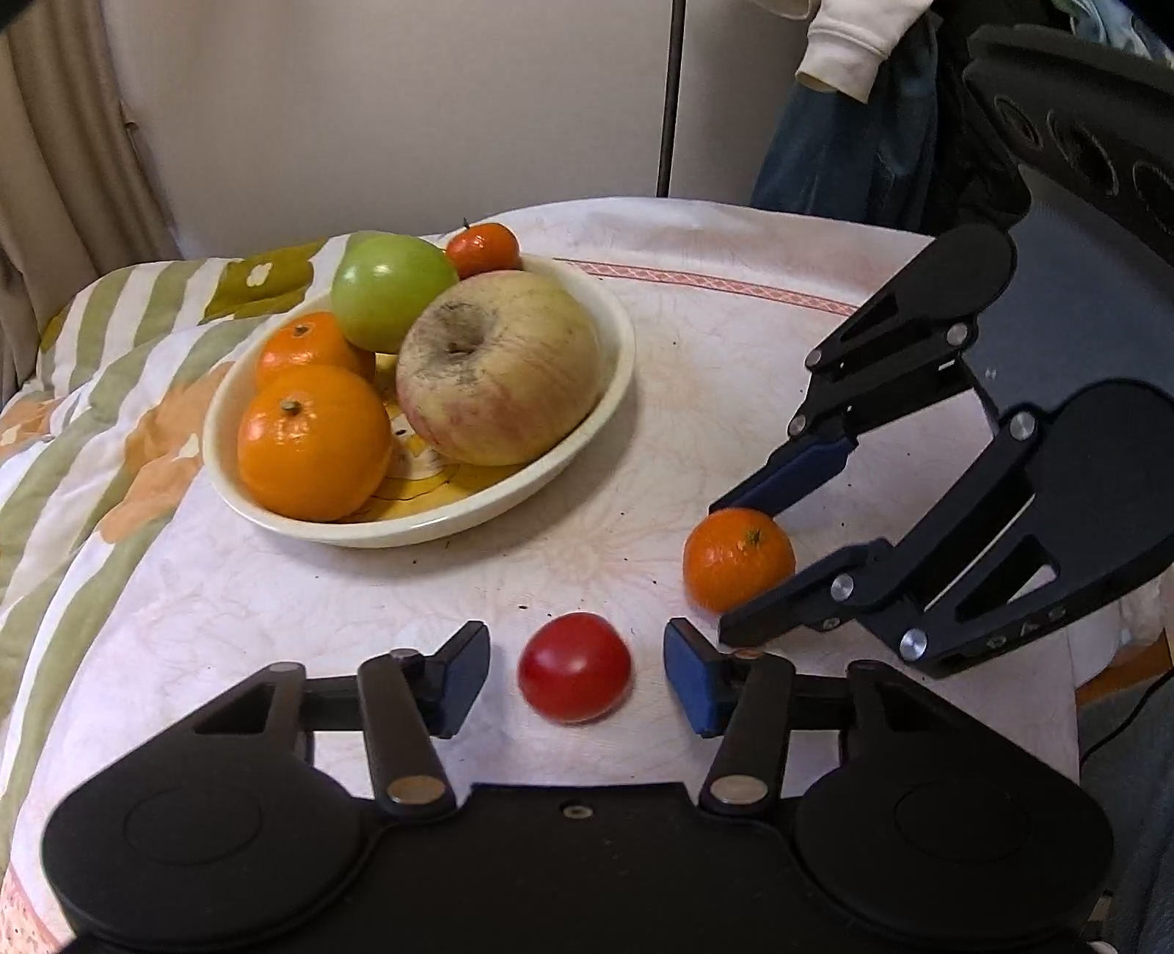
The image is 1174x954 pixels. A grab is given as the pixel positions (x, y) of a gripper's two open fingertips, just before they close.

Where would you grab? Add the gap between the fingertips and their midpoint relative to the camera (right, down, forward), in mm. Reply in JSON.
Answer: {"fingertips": [[485, 688], [668, 669]], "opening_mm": 56, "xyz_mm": [-1, 51, 159]}

